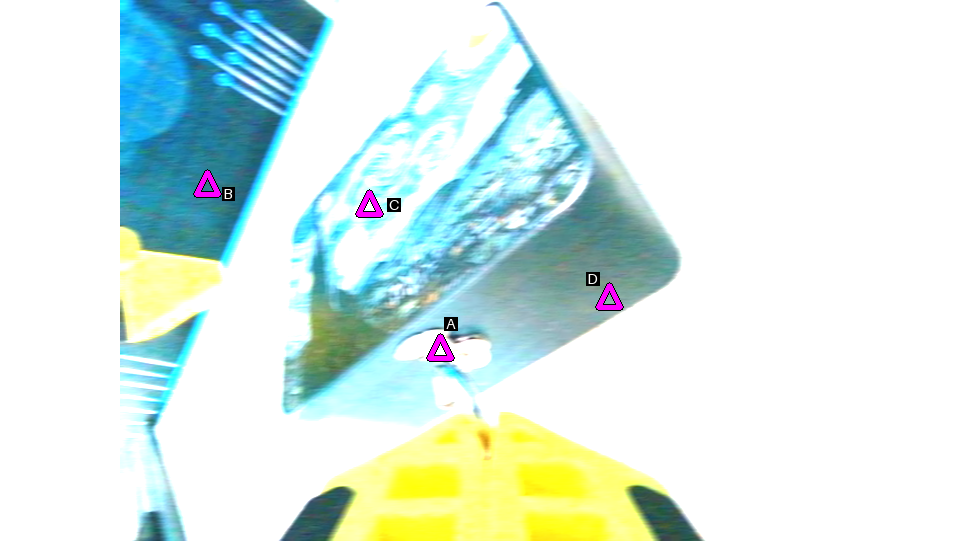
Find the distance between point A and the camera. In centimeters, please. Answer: 16.4 cm.
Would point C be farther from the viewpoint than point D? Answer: Yes.
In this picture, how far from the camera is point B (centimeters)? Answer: 66.7 cm.
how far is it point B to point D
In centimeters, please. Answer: 70.1 cm.
